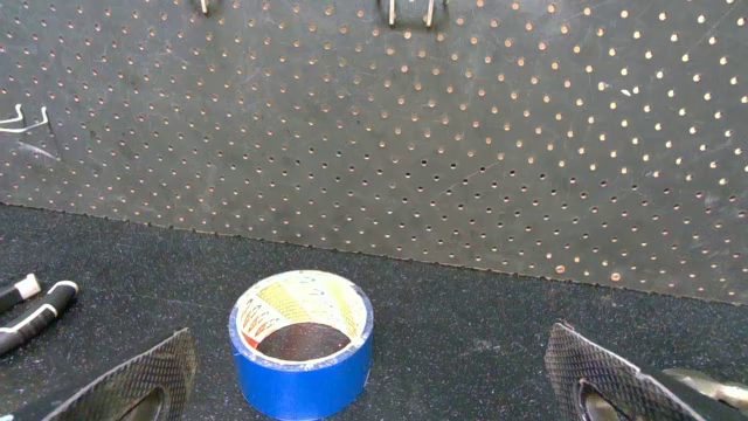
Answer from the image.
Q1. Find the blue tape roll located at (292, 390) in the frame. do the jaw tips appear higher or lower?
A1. Higher.

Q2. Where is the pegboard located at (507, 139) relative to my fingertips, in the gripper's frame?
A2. 11.0cm to the right, 2.4cm down and 24.4cm forward.

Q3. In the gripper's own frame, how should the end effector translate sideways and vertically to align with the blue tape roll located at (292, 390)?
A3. 4.6cm to the left and 11.6cm down.

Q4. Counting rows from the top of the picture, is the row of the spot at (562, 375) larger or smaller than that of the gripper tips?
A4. Larger.

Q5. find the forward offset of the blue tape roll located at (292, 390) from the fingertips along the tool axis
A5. 6.9cm.

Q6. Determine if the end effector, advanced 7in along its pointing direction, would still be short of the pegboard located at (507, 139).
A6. Yes.

